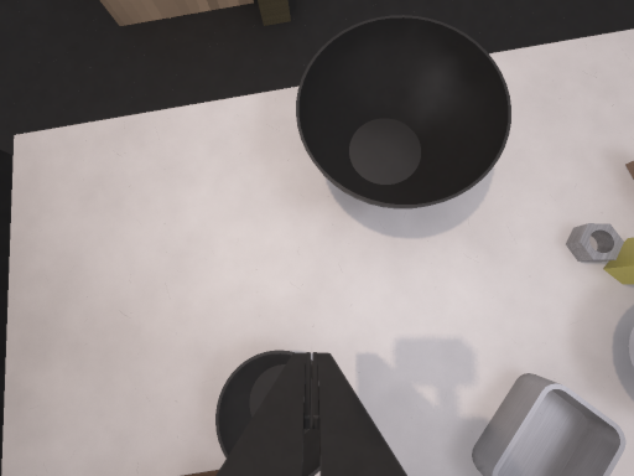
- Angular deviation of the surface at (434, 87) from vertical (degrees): 33°
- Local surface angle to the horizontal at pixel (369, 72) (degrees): 58°
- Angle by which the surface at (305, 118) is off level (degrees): 70°
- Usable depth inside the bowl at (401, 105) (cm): 7.4 centimetres
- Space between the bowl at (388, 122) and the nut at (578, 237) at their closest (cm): 12.0 centimetres
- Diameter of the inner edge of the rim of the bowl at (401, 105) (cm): 15.8 centimetres
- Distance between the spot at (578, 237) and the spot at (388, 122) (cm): 20.2 centimetres
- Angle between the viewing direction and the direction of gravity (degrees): 11°
